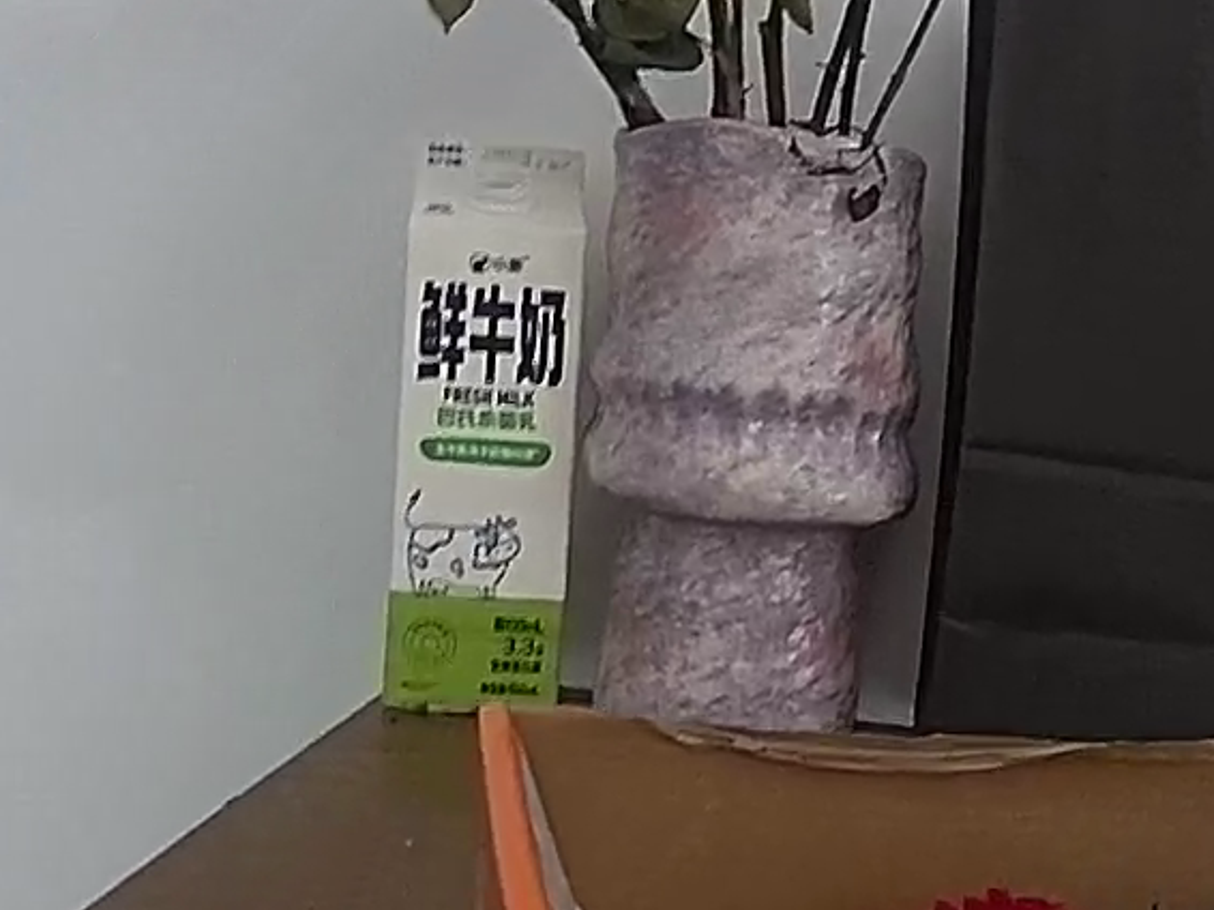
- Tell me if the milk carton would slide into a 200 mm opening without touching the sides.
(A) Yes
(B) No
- A
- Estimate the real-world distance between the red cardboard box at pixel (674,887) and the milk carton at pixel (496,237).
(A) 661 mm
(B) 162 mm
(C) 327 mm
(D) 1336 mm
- C
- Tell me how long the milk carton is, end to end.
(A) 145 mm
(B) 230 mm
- B
